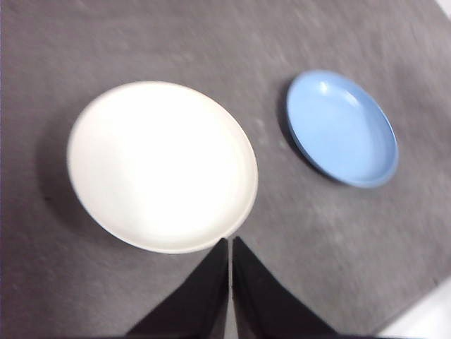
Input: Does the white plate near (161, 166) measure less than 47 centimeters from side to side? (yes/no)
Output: yes
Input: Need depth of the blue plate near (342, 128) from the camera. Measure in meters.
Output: 0.513 meters
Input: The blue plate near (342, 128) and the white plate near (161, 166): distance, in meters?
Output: 0.304 meters
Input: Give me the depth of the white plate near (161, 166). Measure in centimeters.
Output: 36.2 centimeters
